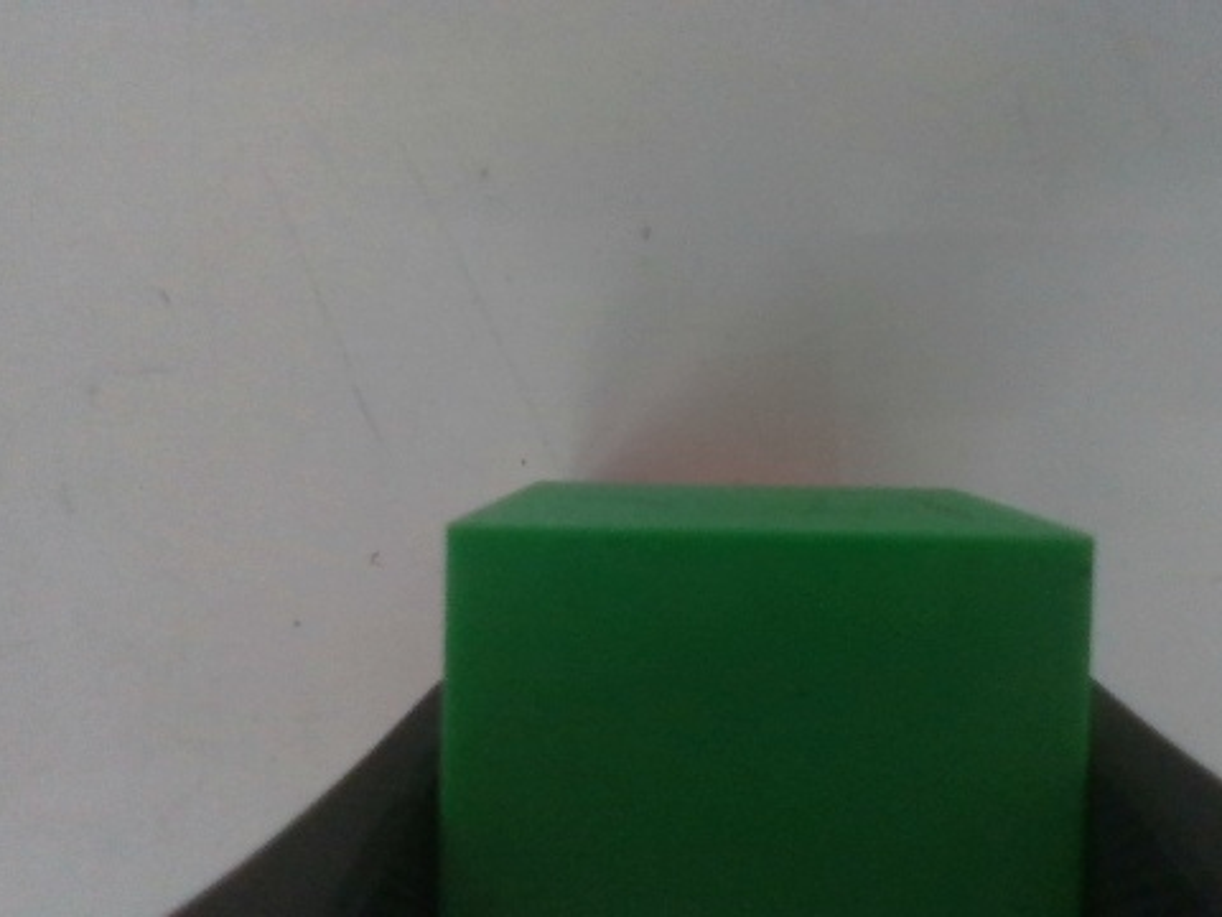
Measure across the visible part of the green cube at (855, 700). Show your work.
Physical size ≈ 5.6 cm
Edges: (446, 700), (1088, 700)
Size in the image = 1088 - 446 = 642 px
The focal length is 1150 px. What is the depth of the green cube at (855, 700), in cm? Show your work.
Distance from the camera = focal length * physical size / size in the image = 1150 * 5.6 / 642 = 10.0 cm
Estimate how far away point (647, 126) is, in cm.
19.8
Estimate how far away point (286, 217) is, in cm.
19.5
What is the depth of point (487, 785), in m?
0.09
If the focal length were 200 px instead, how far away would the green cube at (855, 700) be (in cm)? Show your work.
Distance from the camera = focal length * physical size / size in the image = 200 * 5.6 / 642 = 1.7 cm
